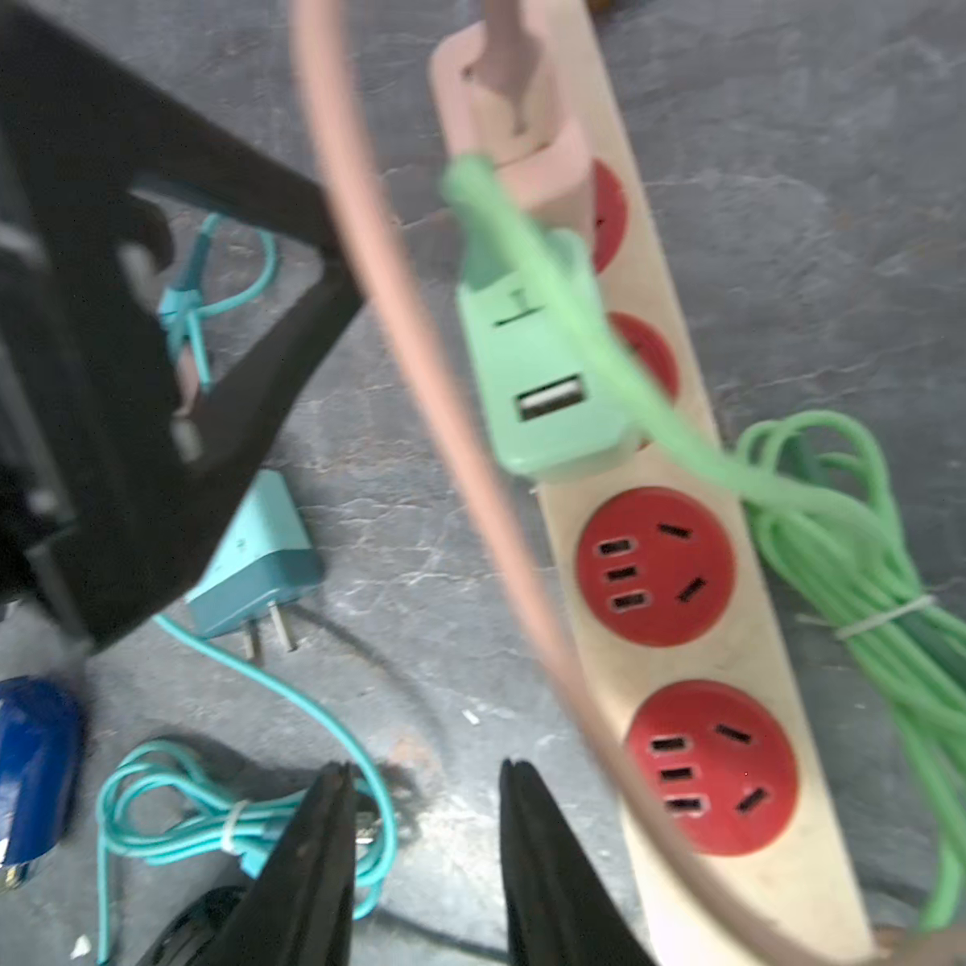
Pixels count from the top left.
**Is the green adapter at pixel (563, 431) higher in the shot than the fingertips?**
Yes

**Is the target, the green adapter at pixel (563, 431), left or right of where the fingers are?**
Right

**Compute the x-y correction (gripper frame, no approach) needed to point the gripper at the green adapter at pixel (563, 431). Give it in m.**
0.024m to the right / 0.052m up

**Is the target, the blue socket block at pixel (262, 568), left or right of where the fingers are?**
Left

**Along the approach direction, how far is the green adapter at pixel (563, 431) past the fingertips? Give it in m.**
~0.029m

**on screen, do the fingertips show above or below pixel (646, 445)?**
Below

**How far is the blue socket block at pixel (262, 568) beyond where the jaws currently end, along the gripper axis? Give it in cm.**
~8.4cm

